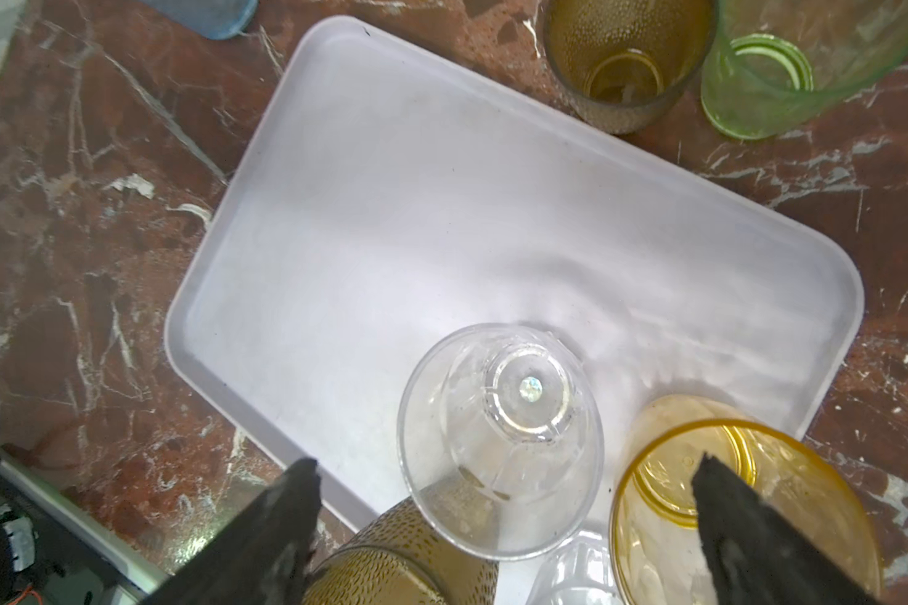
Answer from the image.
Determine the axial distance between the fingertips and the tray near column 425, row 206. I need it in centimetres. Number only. 19.8
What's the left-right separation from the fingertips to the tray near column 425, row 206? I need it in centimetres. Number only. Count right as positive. -5.5
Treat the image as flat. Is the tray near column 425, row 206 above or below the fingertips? above
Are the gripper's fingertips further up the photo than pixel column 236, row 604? yes
